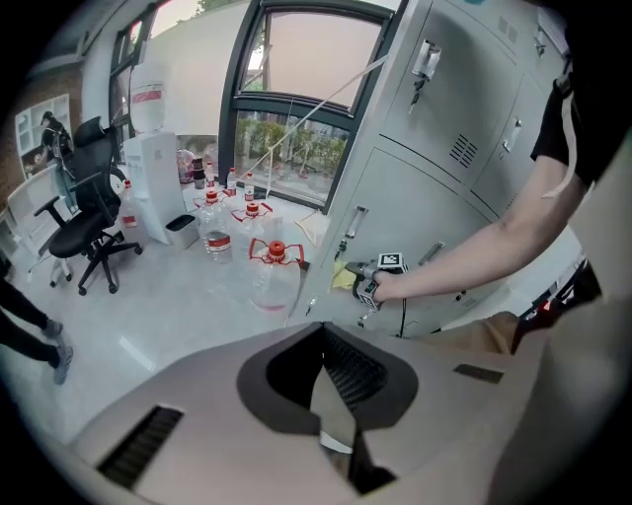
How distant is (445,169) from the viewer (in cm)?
27.2

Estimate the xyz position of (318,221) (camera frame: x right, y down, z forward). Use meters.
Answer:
(0.007, -0.205, 1.055)

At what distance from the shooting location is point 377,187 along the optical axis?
1.128ft

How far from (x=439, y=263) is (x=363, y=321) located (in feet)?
2.000

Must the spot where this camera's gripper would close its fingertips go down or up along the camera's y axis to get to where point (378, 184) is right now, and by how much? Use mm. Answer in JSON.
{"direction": "up", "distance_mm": 216}

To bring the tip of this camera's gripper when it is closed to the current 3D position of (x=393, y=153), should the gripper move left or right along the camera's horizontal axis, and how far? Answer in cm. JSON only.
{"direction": "right", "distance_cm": 16.6}

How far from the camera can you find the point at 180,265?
87.9cm

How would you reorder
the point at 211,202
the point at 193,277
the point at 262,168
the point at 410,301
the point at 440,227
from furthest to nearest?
1. the point at 262,168
2. the point at 193,277
3. the point at 211,202
4. the point at 410,301
5. the point at 440,227

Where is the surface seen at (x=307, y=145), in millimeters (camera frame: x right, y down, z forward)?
(-71, -754, 943)

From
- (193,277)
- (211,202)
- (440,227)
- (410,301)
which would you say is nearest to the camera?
(440,227)

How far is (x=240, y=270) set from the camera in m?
0.970

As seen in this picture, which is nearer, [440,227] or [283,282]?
[440,227]

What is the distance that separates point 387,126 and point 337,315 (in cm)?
80.3

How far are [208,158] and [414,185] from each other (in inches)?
66.64

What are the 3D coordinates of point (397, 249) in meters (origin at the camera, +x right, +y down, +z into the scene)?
(0.255, -0.003, 0.443)

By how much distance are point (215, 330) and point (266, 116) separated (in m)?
1.452

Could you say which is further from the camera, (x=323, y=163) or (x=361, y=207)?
(x=323, y=163)

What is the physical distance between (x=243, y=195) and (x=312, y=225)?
1.851ft

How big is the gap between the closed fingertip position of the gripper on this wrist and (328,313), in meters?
0.713

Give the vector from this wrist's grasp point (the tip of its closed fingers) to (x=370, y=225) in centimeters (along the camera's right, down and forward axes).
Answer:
(14.5, -12.4, 30.2)

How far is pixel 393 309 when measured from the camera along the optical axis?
0.644 m

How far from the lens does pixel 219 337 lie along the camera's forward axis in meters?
0.679

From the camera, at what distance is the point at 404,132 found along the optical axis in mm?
251

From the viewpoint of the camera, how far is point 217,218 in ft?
2.709

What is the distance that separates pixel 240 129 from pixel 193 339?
1.496 meters

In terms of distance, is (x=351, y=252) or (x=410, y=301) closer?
(x=351, y=252)

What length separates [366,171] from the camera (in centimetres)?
32.4
